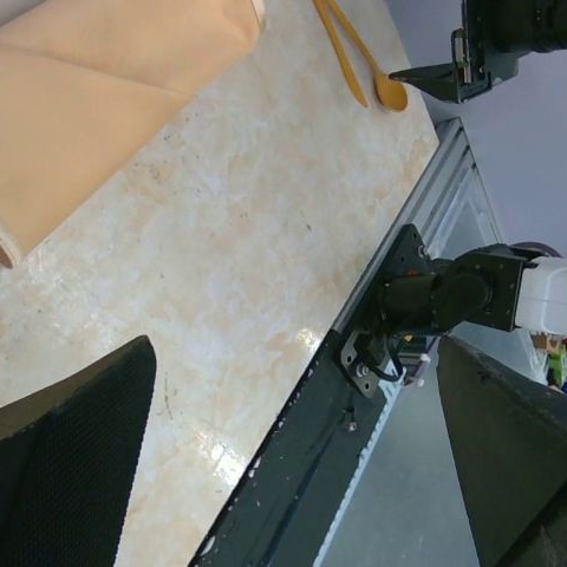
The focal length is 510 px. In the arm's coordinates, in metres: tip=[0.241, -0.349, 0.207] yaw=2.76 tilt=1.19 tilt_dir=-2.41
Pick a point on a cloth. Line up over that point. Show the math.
Cloth: at (7, 123)
Spot straight below the gripper: (37, 346)
Offset right in the image ≈ -0.034 m
Offset up in the image ≈ 0.106 m
Image right, in the arm's axes = (cos(yaw), sin(yaw)) = (cos(2.76), sin(2.76)) = (-0.928, 0.372)
Image up, in the arm's axes = (-sin(yaw), cos(yaw)) = (-0.372, -0.928)
Move = offset right · image right + offset up · image up = -0.034 · (-0.928, 0.372) + 0.106 · (-0.372, -0.928) = (-0.008, -0.111) m
Target = tip + move = (0.241, -0.349) + (-0.008, -0.111) = (0.233, -0.460) m
Length of the move = √((-0.008)² + (-0.111)²) = 0.111 m
Already lined up (within 0.02 m)? 0.111 ≥ 0.02, so no
